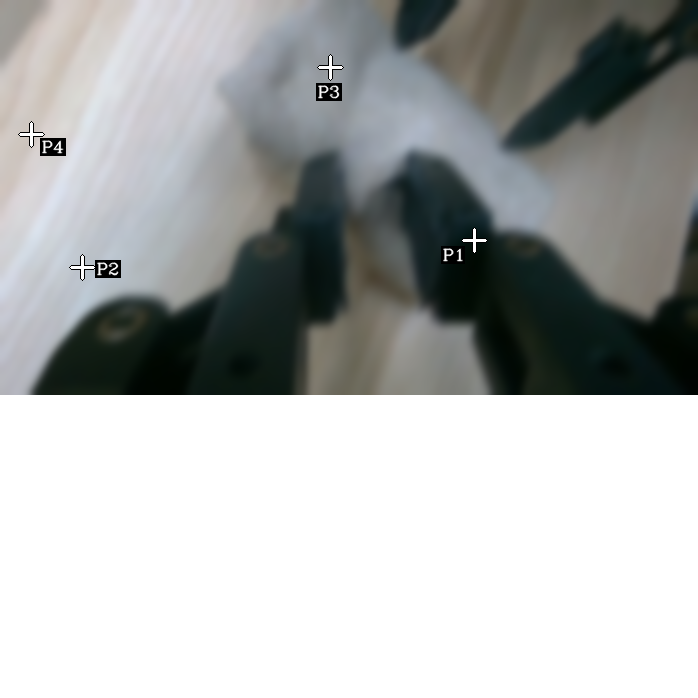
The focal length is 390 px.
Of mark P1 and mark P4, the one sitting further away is mark P4.
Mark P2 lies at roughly 11.8 cm from the camera.
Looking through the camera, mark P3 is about 8.7 cm away.
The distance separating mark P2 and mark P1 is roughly 11.4 cm.
